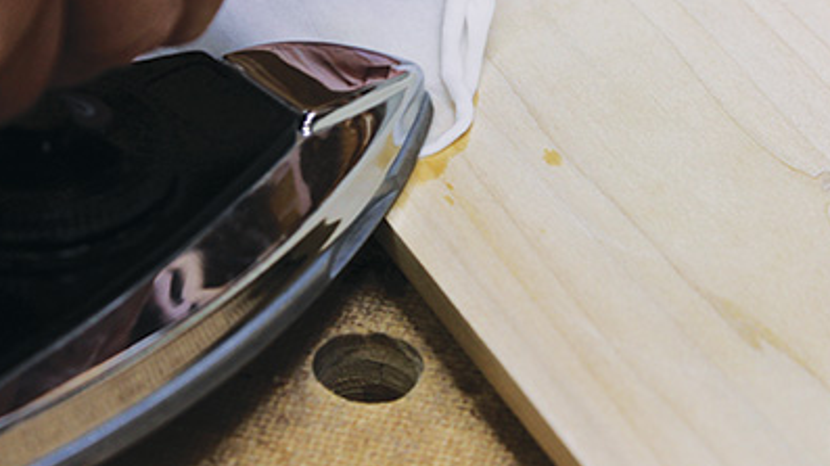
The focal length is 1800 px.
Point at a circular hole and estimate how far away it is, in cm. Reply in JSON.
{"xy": [369, 366], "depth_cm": 35.9}
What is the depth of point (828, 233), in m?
0.348
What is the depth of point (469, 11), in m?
0.380
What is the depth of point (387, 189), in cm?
35.0
